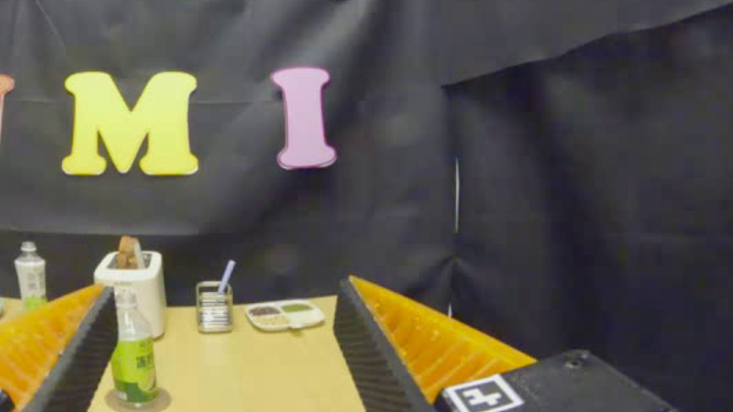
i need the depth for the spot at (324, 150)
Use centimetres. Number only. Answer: 118.7
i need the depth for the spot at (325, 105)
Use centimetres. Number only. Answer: 118.2
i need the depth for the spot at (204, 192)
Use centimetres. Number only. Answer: 106.4
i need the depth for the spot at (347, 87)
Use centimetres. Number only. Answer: 119.7
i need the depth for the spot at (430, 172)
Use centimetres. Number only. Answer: 131.0
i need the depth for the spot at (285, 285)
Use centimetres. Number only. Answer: 118.7
